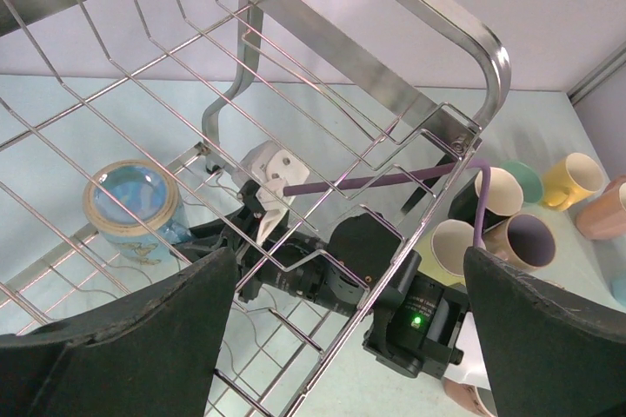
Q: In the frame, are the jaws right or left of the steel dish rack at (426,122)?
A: Left
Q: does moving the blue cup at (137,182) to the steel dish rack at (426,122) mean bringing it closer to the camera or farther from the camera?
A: Closer
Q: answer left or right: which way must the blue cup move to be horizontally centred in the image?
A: Right
